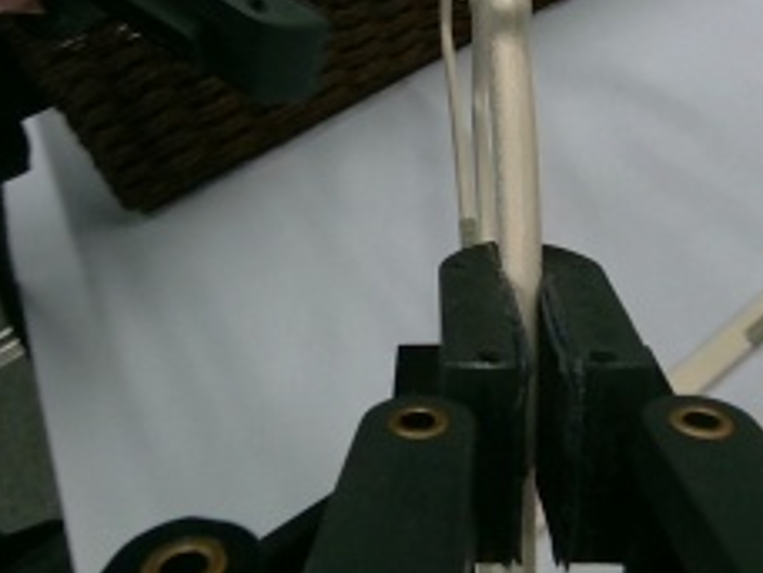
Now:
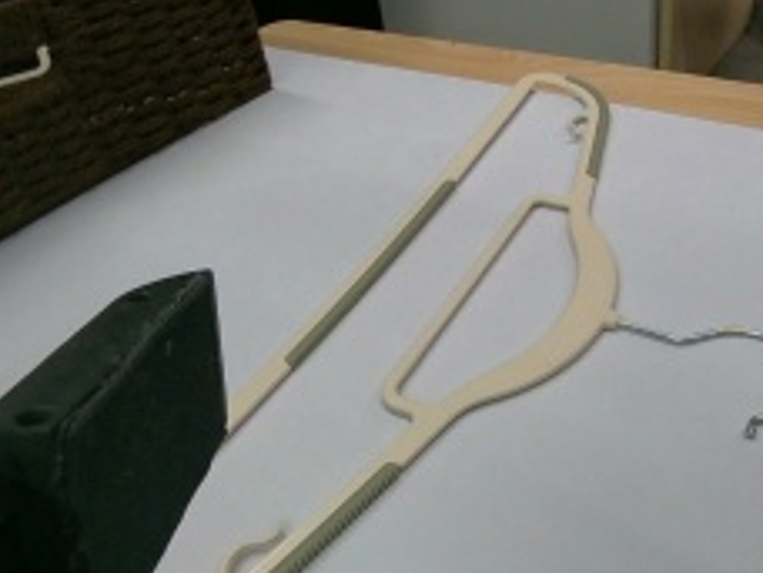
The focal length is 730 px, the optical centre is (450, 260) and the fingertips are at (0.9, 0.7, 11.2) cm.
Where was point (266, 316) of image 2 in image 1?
[709, 260]
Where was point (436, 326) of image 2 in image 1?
out of view
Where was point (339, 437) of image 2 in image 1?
out of view
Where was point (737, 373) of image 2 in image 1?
out of view
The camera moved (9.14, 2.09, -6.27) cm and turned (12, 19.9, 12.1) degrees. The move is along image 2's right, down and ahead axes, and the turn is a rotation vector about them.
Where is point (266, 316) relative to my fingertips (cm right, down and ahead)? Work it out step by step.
Same point in image 1: (709, 260)
Lens distortion: small
Corrected for the turn = (709, 260) rotated by (-12, -19.9, -12.1) degrees = (459, 385)
Disparity in x = 459 - 266 = 193 px
Pixels from centre = 459 - 450 = 9 px
Depth = (focal length * move right - pixels from centre * move ahead) / disparity = (730 * 9.14 - 9 * (-6.27)) / 193 = (6672.2 - (-56.43)) / 193 = 6728.63 / 193 = 34.9 cm
Right of the camera = (x - centre x) * depth / focal length = (266 - 450) * 34.9 / 730 = -8.8 cm
Down from the camera = (y - centre y) * depth / focal length = (316 - 260) * 34.9 / 730 = 2.7 cm
From the fingertips = (right, down, depth) - fingertips = (-8.8, 2.7, 34.9) - (0.9, 0.7, 11.2) = (-9.7, 2.0, 23.7) cm
Would the fingertips close on that exact spot? no
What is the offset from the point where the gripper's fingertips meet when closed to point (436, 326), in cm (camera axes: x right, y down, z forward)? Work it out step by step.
Same point in image 1: out of view, so can't triangulate
Depth by eye: about 32.1 cm
Right of the camera = (x - centre x) * depth / focal length = (436 - 450) * 32.1 / 730 = -0.6 cm
Down from the camera = (y - centre y) * depth / focal length = (326 - 260) * 32.1 / 730 = 2.9 cm
From the fingertips = (right, down, depth) - fingertips = (-0.6, 2.9, 32.1) - (0.9, 0.7, 11.2) = (-1.5, 2.2, 20.9) cm
Would the fingertips close on that exact spot? no
